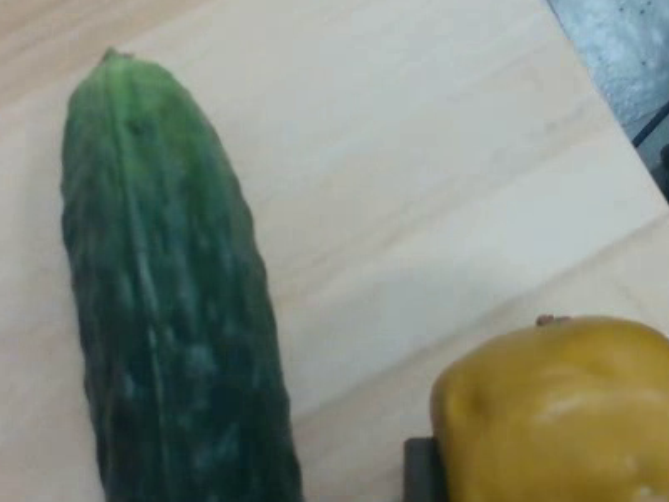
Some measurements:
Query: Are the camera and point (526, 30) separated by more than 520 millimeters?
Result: nope
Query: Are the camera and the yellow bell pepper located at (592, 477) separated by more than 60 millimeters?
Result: yep
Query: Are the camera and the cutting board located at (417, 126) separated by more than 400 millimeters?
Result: nope
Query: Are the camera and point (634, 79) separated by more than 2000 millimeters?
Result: nope
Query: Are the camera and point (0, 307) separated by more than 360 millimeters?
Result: nope
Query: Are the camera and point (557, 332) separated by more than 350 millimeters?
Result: nope
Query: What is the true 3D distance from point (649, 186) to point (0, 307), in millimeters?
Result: 153 millimeters
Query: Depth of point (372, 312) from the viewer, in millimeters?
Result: 234 millimeters
